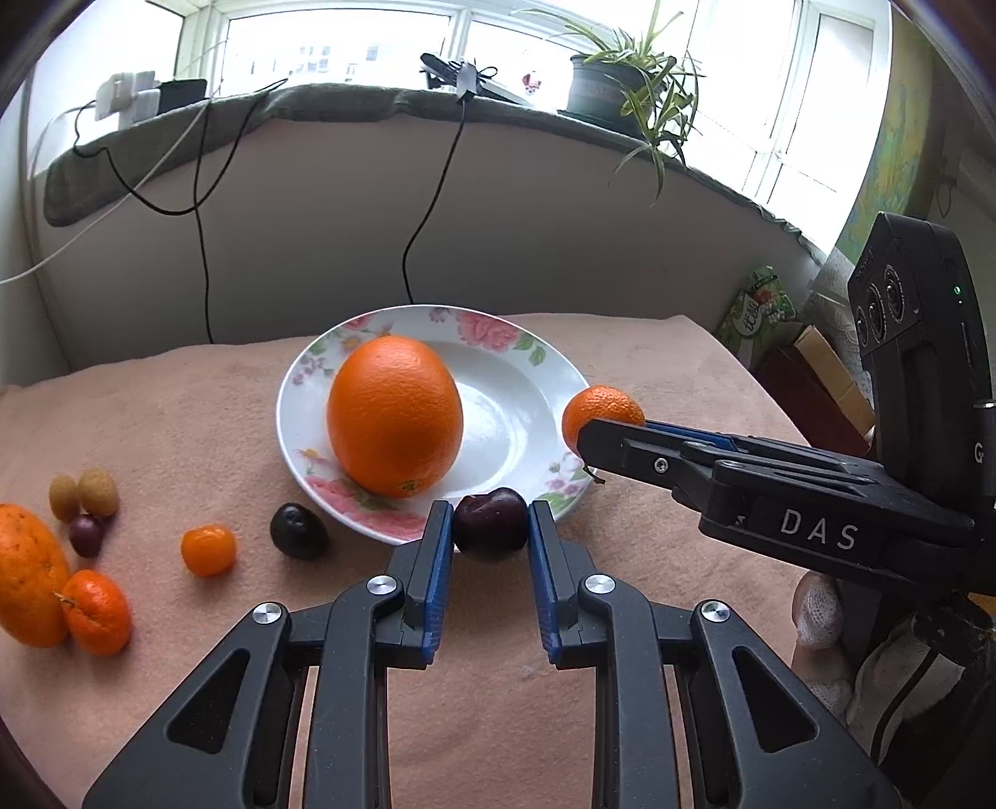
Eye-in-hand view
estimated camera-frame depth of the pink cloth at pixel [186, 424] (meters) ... 0.182
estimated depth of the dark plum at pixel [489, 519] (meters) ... 0.108
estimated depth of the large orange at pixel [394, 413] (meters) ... 0.149
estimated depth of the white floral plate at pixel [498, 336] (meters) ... 0.259
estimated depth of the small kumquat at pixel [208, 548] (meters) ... 0.126
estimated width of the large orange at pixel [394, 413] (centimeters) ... 6.1
